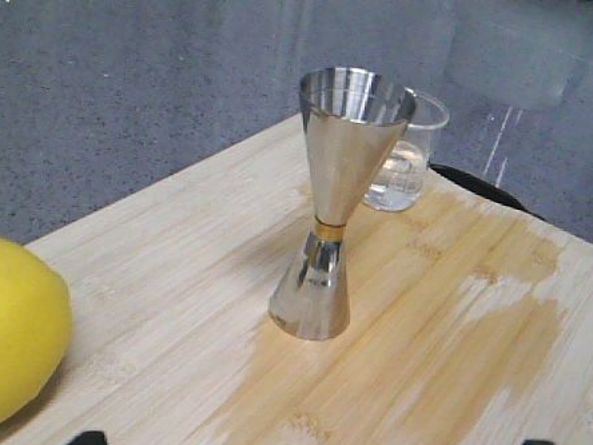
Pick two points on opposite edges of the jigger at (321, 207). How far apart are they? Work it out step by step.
True size: about 12.1 cm
Edge pixels: (284, 328), (365, 70)
Apparent size = sqrt((365 - 284)^2 + (328 - 70)^2) = 270 px
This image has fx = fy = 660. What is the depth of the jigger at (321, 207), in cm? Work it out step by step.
Distance = focal length * true size / apparent size = 660 * 12.1 / 270 = 29.6 cm
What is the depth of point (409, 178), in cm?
40.7
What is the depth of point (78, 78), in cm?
50.2
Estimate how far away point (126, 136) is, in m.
0.45
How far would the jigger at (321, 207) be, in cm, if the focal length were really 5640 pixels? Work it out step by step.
Distance = focal length * true size / apparent size = 5640 * 12.1 / 270 = 252.8 cm
